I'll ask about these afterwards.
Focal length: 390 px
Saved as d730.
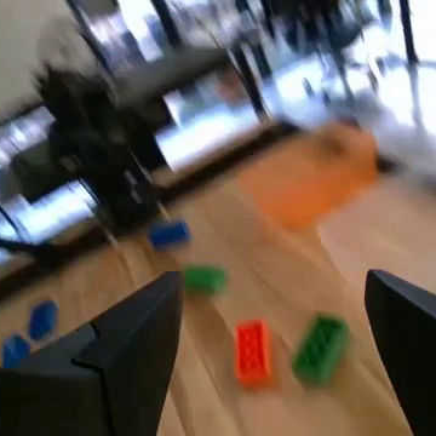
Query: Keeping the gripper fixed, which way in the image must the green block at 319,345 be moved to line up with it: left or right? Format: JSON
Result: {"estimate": "left"}
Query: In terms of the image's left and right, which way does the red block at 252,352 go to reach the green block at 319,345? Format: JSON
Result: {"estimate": "right"}
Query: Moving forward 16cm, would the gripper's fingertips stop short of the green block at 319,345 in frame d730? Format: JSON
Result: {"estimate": true}
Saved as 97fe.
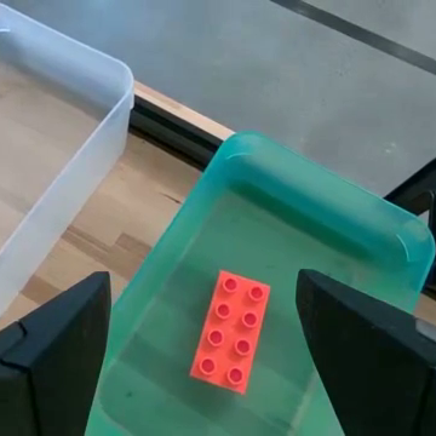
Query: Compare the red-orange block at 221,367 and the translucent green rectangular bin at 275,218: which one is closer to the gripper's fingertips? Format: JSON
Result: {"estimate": "red-orange block"}
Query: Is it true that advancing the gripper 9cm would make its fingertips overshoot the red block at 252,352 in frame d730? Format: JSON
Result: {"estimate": false}
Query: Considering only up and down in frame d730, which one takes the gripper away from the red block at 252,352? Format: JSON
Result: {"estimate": "up"}
